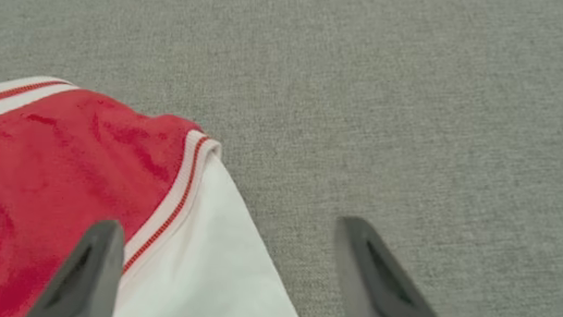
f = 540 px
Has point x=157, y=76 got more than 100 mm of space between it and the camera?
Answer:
Yes.
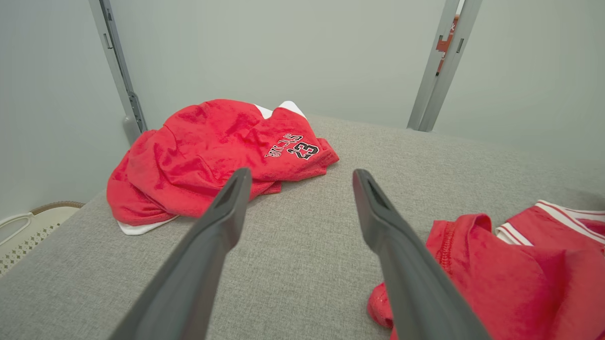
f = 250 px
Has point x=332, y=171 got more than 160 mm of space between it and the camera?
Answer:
Yes.
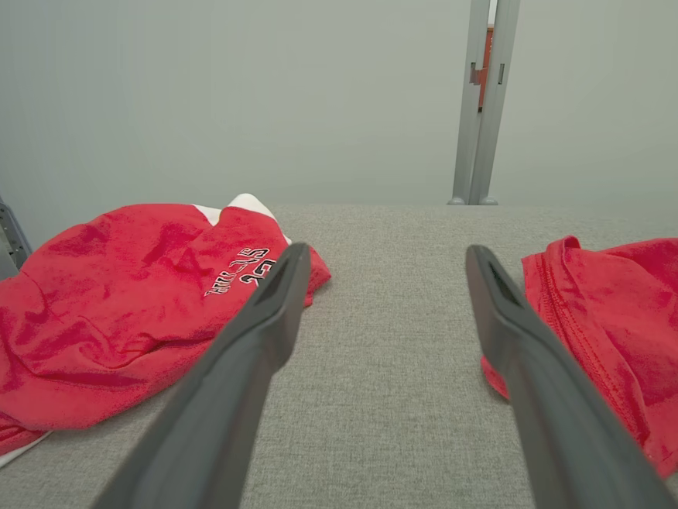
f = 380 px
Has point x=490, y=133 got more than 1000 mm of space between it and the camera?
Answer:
No.
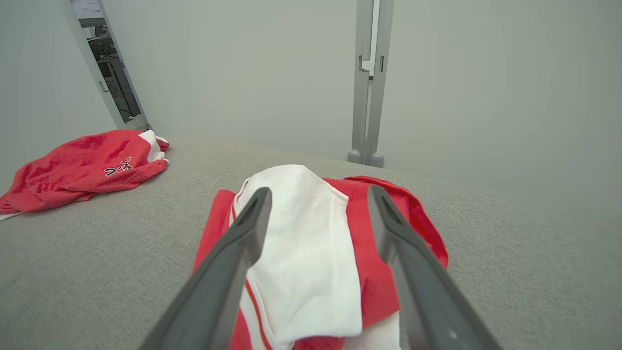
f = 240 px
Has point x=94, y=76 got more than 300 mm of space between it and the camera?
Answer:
Yes.
